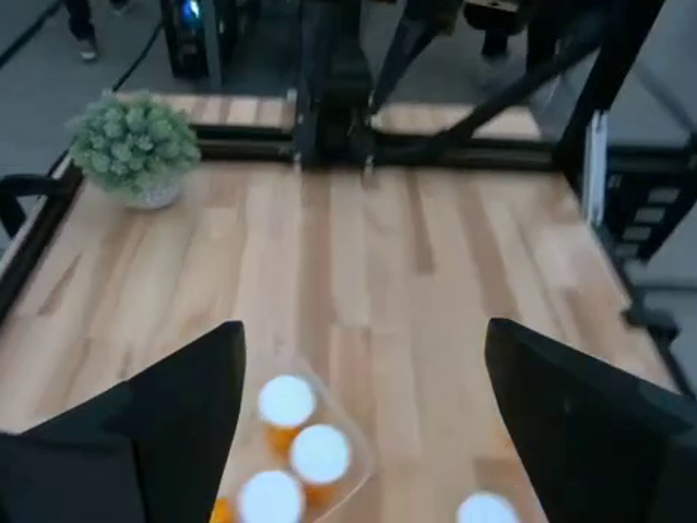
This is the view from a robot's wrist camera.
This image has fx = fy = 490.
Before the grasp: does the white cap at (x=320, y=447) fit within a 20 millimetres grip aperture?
no
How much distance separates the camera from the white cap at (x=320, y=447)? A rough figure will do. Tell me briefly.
Roughly 380 millimetres from the viewpoint.
